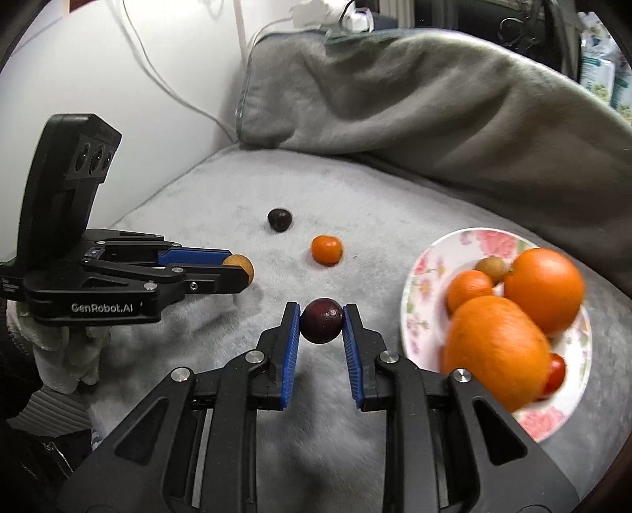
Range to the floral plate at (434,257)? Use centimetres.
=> 17.0
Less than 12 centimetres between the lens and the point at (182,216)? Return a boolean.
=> False
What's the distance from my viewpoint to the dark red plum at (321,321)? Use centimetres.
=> 11.4
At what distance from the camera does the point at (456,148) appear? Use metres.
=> 0.228
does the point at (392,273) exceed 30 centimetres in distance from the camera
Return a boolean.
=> False
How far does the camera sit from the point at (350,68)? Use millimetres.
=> 230
